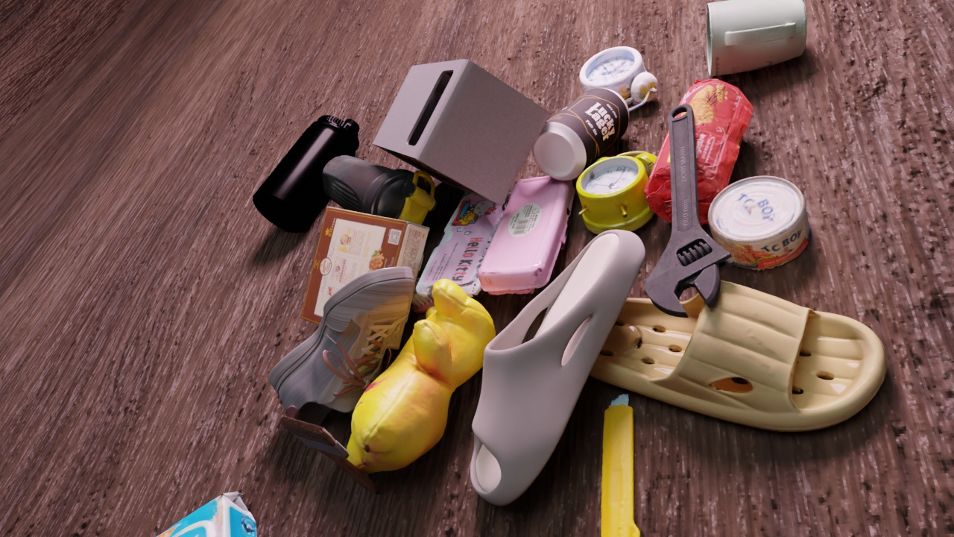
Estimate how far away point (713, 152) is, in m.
0.676
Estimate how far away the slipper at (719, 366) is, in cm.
56.8
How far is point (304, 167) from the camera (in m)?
1.018
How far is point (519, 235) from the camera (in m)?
0.755
